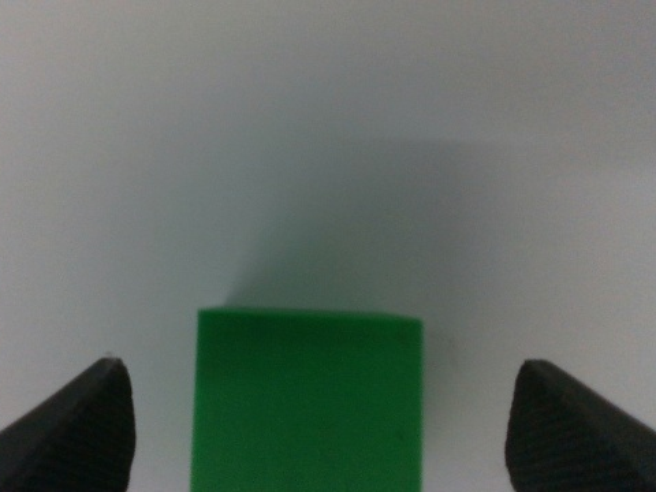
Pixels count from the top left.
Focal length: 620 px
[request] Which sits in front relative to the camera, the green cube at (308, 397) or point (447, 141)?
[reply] the green cube at (308, 397)
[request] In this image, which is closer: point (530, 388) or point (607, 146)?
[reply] point (530, 388)
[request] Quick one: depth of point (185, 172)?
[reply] roughly 17.4 cm
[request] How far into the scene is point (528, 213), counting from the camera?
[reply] roughly 18.3 cm
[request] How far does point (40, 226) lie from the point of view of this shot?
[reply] roughly 17.0 cm
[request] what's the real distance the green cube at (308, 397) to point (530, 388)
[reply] roughly 5.0 cm
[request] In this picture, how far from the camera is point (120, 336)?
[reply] roughly 17.1 cm
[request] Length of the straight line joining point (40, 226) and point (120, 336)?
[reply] roughly 3.9 cm
